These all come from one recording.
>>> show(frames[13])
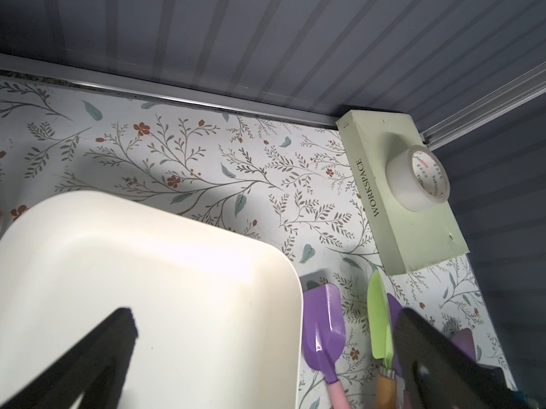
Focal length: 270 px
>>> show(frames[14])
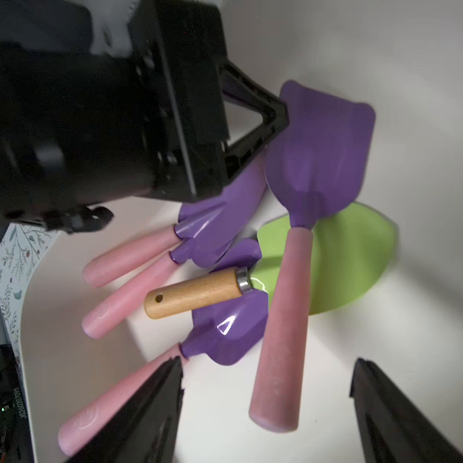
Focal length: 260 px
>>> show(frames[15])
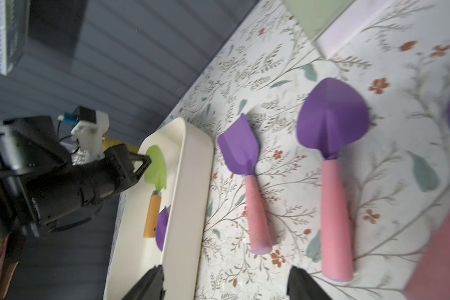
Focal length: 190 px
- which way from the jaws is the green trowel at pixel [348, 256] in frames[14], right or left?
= right
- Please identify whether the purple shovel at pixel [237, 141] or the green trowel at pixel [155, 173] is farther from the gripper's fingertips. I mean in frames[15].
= green trowel
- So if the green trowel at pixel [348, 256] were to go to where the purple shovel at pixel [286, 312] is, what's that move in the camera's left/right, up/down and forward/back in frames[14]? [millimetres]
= left: 43, down: 24, back: 34
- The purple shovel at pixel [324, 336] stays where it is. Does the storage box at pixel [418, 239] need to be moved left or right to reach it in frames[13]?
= left
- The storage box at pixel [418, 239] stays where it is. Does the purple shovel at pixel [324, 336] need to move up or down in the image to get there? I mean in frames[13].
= up
